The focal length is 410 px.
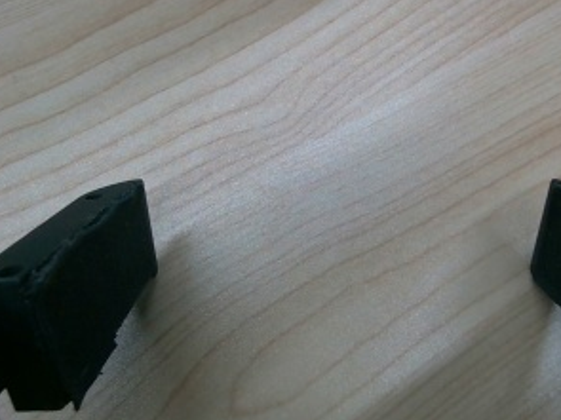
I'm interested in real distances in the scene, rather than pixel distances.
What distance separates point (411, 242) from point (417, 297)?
0.045 ft

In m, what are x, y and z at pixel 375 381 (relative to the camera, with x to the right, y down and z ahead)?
(0.021, 0.038, 0.089)

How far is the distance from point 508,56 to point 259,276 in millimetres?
99

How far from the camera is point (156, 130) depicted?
118 mm

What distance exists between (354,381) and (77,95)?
0.355 feet

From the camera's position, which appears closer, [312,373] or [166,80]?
[312,373]

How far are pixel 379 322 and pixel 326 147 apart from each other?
0.048 metres

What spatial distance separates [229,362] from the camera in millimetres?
93

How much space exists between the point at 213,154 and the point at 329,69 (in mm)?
43

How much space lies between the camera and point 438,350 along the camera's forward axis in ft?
0.295

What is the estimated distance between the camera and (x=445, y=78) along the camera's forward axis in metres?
0.118

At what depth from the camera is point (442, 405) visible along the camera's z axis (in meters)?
0.086

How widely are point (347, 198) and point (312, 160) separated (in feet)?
0.047

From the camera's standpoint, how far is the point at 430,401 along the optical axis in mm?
86

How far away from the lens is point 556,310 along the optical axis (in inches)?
3.57

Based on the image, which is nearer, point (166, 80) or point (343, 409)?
point (343, 409)

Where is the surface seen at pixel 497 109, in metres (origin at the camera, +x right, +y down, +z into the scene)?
(0.062, -0.029, 0.113)

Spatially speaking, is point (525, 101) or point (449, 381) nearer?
point (449, 381)

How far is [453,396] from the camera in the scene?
86 mm

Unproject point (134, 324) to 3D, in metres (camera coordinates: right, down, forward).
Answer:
(-0.034, 0.026, 0.098)

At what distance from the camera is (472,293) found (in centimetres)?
9.4
